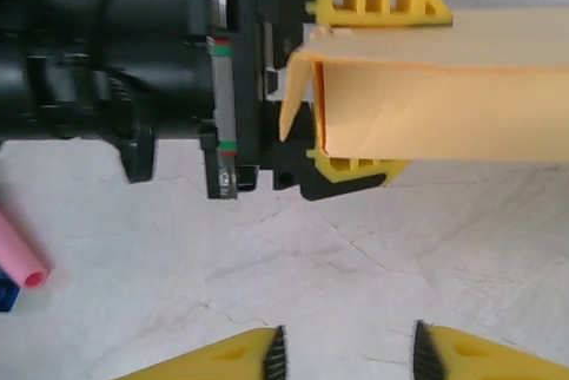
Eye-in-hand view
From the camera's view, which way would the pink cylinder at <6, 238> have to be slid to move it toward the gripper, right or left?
right
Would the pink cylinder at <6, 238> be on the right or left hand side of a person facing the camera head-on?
right
